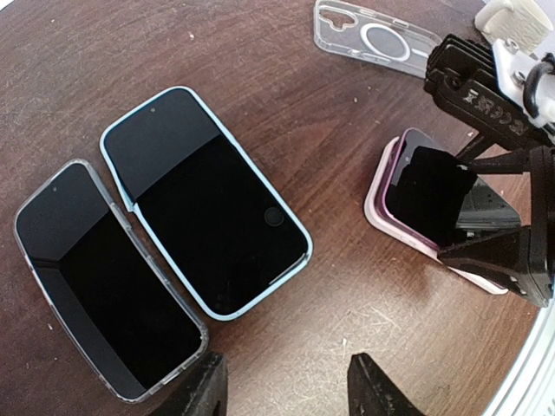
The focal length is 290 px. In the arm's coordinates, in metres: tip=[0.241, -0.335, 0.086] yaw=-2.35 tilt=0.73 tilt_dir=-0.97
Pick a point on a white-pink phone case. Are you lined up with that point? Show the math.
White-pink phone case: at (371, 208)
Spot straight below the gripper: (267, 340)
Gap right in the image ≈ 0.066 m
Gap up in the image ≈ 0.084 m
Image right, in the arm's axes = (cos(yaw), sin(yaw)) = (cos(-2.35), sin(-2.35)) = (-0.703, -0.711)
Image up, in the arm's axes = (-sin(yaw), cos(yaw)) = (0.711, -0.703)
Move = gap right × image right + gap up × image up = 0.066 × (-0.703, -0.711) + 0.084 × (0.711, -0.703) = (0.013, -0.106) m
Goal = tip + move = (0.241, -0.335) + (0.013, -0.106) = (0.254, -0.441) m
Length of the move = √(0.013² + (-0.106)²) = 0.107 m
Lined up (within 0.02 m)? 0.107 ≥ 0.02, so no
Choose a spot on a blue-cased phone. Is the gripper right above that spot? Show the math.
Blue-cased phone: at (208, 199)
Spot straight below the gripper: (267, 340)
Gap right in the image ≈ -0.038 m
Gap up in the image ≈ 0.083 m
Image right, in the arm's axes = (cos(yaw), sin(yaw)) = (cos(-2.35), sin(-2.35)) = (-0.703, -0.711)
Image up, in the arm's axes = (-sin(yaw), cos(yaw)) = (0.711, -0.703)
Move = gap right × image right + gap up × image up = -0.038 × (-0.703, -0.711) + 0.083 × (0.711, -0.703) = (0.086, -0.031) m
Goal = tip + move = (0.241, -0.335) + (0.086, -0.031) = (0.327, -0.366) m
Length of the move = √(0.086² + (-0.031)²) = 0.091 m
Lined up (within 0.02 m)? 0.091 ≥ 0.02, so no
